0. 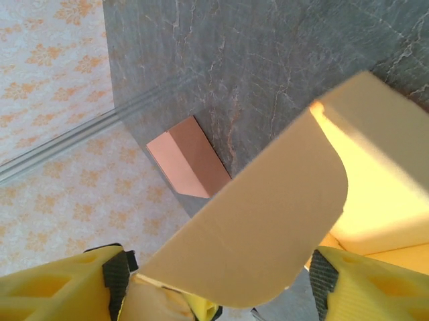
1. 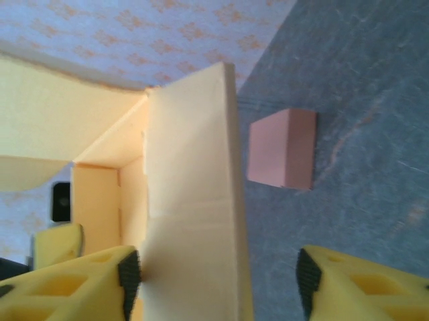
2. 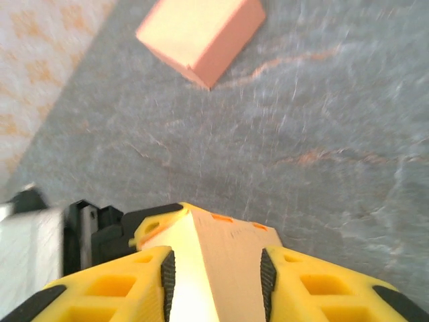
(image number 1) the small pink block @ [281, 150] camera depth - 341 millimeters.
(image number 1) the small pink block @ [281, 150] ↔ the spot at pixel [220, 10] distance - 304 millimeters.
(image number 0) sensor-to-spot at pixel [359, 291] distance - 62 millimeters.
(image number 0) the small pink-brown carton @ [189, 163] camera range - 326 millimeters.
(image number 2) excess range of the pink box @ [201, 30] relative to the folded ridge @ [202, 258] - 166 millimeters.
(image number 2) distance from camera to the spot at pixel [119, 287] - 72 millimeters.
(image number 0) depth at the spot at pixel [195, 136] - 333 millimeters.
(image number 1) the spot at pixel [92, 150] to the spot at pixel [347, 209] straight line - 246 millimeters.
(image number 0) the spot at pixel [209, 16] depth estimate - 209 millimeters.
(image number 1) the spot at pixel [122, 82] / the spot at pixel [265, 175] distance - 311 millimeters.
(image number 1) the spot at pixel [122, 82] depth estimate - 105 millimeters.
